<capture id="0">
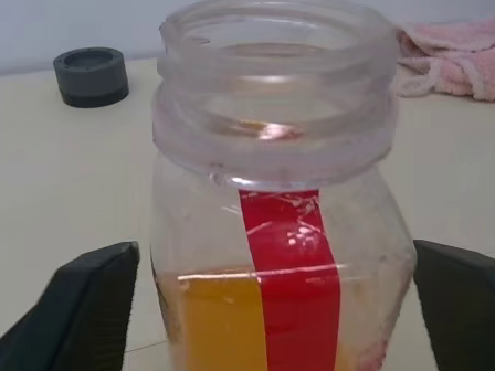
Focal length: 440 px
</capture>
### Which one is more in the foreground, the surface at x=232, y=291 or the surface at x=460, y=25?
In the comparison between the surface at x=232, y=291 and the surface at x=460, y=25, the closer to the camera is the surface at x=232, y=291.

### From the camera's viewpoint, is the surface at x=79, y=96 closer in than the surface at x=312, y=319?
No.

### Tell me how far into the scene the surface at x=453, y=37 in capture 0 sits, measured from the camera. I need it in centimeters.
The surface at x=453, y=37 in capture 0 appears at a camera distance of 44.6 cm.

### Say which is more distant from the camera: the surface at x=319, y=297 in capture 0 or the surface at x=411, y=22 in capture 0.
Seen from the camera, of the surface at x=319, y=297 in capture 0 and the surface at x=411, y=22 in capture 0 the further one is the surface at x=411, y=22 in capture 0.

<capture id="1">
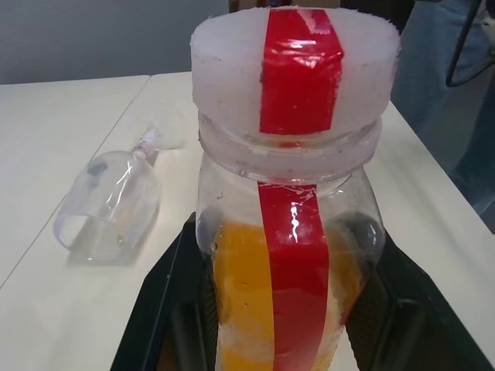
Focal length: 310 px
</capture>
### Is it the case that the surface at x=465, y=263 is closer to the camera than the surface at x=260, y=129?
No.

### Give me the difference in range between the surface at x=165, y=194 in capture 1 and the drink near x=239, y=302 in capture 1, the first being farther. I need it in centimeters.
Subtracting the depth of the drink near x=239, y=302 in capture 1 from that of the surface at x=165, y=194 in capture 1 gives 23.6 cm.

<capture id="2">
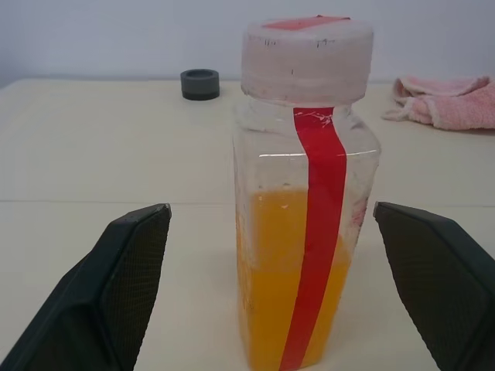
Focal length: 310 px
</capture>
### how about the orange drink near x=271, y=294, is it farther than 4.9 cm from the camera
Yes.

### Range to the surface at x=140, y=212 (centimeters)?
The distance between the lens and the surface at x=140, y=212 is 8.8 cm.

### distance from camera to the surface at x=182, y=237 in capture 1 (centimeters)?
The depth of the surface at x=182, y=237 in capture 1 is 7.3 cm.

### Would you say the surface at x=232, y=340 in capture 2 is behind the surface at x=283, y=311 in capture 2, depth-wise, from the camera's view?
Yes.

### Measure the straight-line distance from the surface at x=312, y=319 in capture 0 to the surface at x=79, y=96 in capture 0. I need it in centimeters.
As the crow flies, the surface at x=312, y=319 in capture 0 to the surface at x=79, y=96 in capture 0 is 35.4 cm.

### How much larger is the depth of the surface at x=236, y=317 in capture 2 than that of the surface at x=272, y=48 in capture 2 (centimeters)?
How much farther the surface at x=236, y=317 in capture 2 is than the surface at x=272, y=48 in capture 2 from the camera: 10.0 cm.

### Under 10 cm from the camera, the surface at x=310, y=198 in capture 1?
Yes.

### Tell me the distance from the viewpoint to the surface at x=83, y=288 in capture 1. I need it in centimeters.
From the look of it, the surface at x=83, y=288 in capture 1 is 22.7 cm from the camera.

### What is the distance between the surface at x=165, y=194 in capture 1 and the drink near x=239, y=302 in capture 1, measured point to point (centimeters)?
The drink near x=239, y=302 in capture 1 lies at a distance from the surface at x=165, y=194 in capture 1 of about 24.9 cm.

